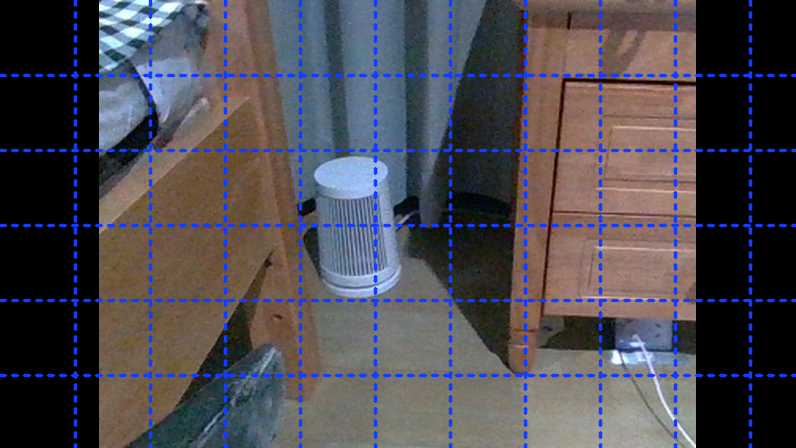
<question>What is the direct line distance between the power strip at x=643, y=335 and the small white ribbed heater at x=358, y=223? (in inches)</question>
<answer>17.3 inches</answer>
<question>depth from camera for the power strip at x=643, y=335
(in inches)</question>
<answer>33.6 inches</answer>
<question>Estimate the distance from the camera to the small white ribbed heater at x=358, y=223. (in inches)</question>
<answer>36.7 inches</answer>
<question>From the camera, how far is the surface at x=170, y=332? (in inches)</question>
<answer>17.7 inches</answer>
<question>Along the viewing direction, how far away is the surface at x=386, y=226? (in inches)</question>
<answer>38.1 inches</answer>
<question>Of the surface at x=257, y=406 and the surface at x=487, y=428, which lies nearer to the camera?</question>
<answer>The surface at x=257, y=406</answer>
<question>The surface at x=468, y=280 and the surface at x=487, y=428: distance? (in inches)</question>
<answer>12.4 inches</answer>
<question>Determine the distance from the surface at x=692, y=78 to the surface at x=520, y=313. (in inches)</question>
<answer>13.4 inches</answer>
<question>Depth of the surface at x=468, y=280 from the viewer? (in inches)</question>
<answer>40.9 inches</answer>
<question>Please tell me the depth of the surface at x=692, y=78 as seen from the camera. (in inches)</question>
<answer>23.4 inches</answer>
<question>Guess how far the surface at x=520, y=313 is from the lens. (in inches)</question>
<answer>30.4 inches</answer>
